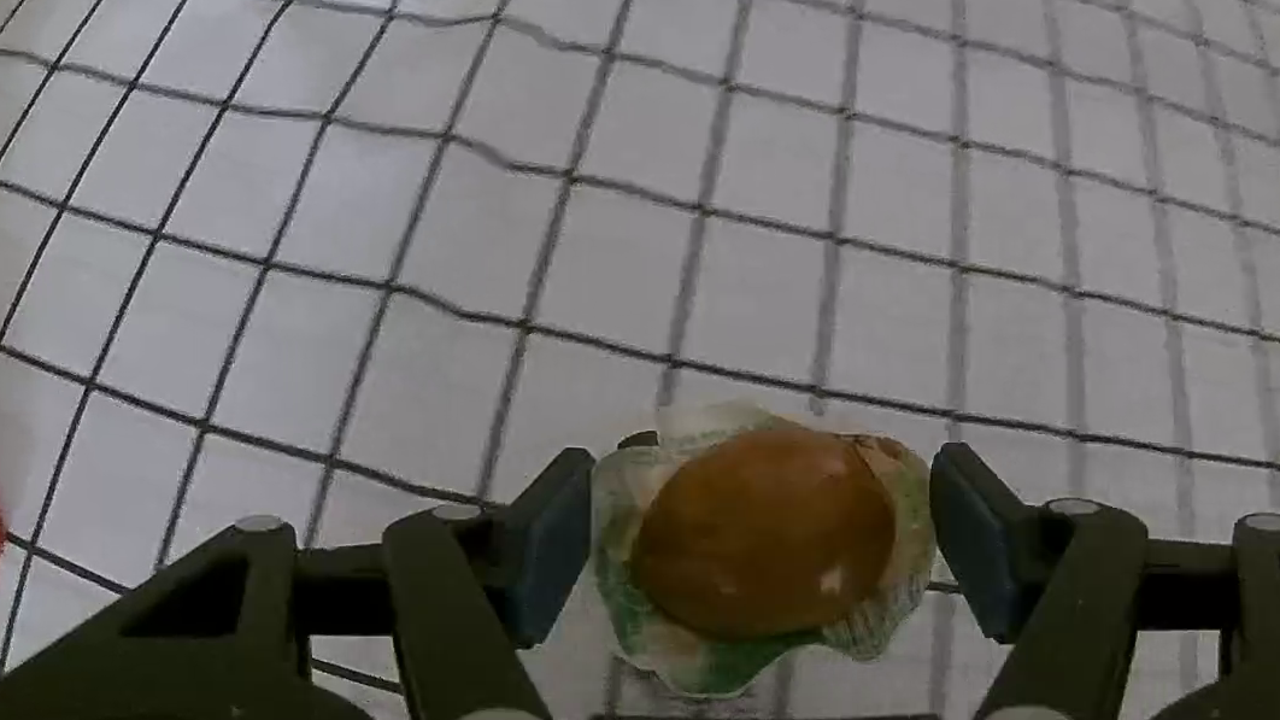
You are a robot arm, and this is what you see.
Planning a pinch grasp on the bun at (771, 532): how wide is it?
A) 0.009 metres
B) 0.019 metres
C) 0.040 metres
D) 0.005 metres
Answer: C
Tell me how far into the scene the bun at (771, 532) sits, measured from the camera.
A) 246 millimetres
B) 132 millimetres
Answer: B
